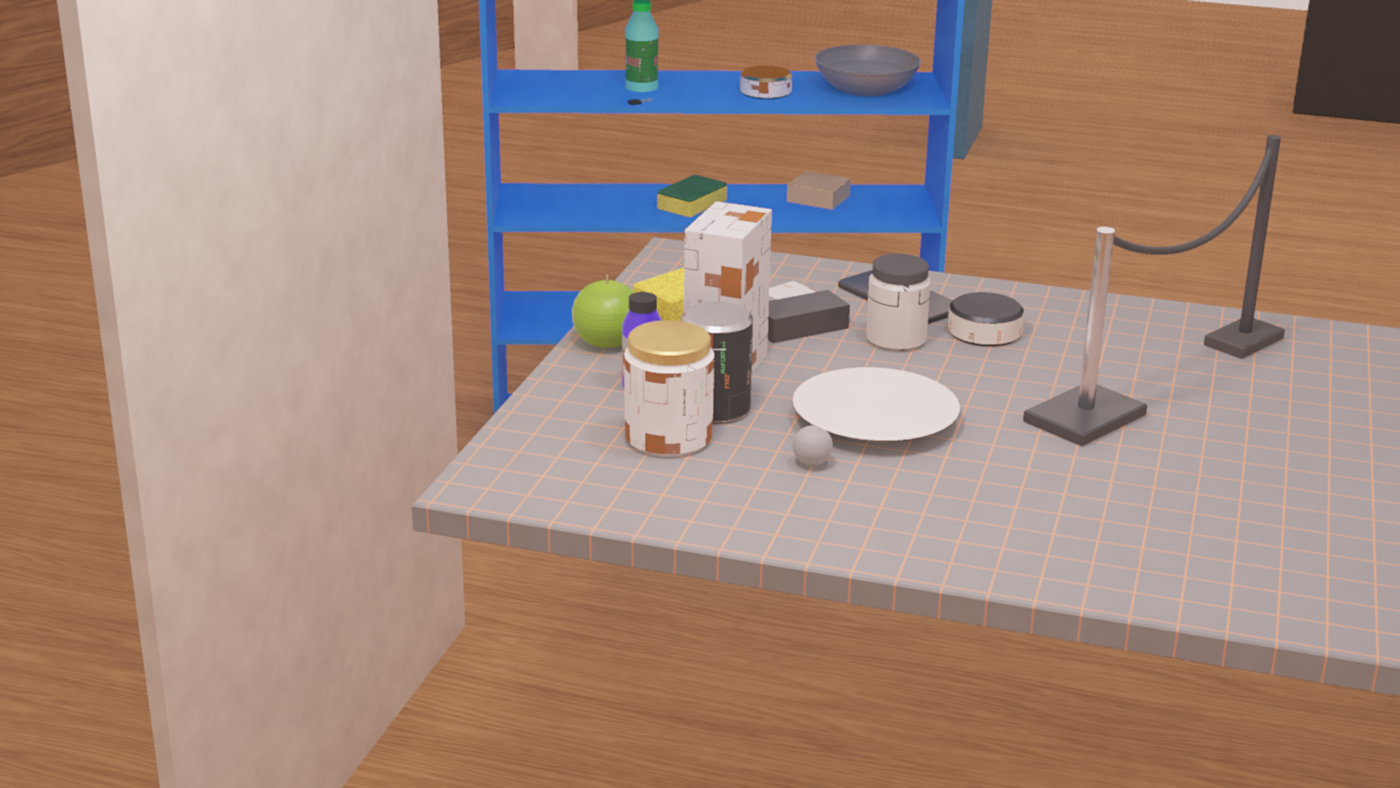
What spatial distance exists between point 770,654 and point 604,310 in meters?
0.842

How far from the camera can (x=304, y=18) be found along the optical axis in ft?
6.967

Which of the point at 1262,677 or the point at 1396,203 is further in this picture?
the point at 1396,203

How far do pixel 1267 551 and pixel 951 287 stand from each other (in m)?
0.665

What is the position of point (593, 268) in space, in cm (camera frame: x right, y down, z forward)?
(-22.7, -26.8, 413.2)

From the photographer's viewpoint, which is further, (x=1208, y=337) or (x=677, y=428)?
(x=1208, y=337)

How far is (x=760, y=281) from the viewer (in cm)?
209.7

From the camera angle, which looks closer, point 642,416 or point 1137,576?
point 1137,576

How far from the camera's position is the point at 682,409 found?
6.290ft

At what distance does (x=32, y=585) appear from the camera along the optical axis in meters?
2.945

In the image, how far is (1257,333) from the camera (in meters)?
2.206

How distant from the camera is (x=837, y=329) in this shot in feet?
7.322

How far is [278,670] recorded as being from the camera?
2.283 metres

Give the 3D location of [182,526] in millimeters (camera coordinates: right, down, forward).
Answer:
(-539, 138, 2020)

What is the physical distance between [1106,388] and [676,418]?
0.481 meters

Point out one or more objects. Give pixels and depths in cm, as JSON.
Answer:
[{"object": "can", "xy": [985, 319], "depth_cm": 218.3}, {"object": "jar", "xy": [898, 302], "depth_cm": 215.1}]

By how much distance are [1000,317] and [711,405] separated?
41.5 centimetres

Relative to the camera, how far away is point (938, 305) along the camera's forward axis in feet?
7.491
